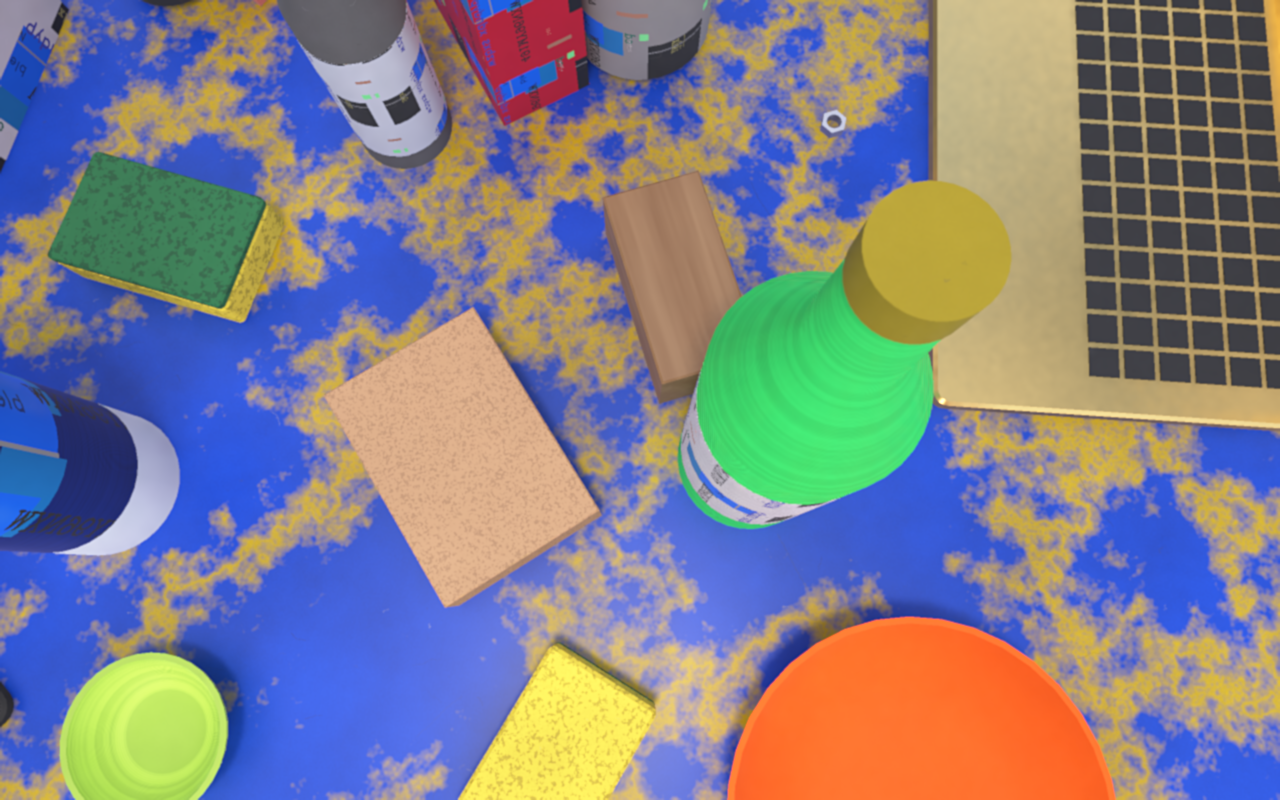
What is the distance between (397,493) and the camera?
42.8cm

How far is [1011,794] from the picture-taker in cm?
42.7

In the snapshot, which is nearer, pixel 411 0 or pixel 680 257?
pixel 680 257

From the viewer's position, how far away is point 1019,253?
1.577 feet

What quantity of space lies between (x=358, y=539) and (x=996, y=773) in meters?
0.346

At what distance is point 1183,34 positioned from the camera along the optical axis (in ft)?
1.666

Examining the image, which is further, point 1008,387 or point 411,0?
point 411,0

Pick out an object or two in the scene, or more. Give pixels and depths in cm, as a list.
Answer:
- sponge (167, 236): 46.0 cm
- bottle (838, 360): 21.5 cm

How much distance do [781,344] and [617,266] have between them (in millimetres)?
248

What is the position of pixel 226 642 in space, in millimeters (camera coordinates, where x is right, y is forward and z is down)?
(-213, 448, 125)

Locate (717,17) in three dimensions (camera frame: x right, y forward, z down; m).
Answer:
(0.047, 0.523, -0.231)

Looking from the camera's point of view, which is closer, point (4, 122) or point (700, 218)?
point (700, 218)

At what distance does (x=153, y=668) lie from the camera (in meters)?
0.432

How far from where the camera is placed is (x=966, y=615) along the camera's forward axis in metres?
0.452

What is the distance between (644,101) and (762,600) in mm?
293

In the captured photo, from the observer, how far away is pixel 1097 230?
48.3 cm

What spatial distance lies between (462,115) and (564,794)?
1.223ft

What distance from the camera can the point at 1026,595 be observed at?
17.90 inches
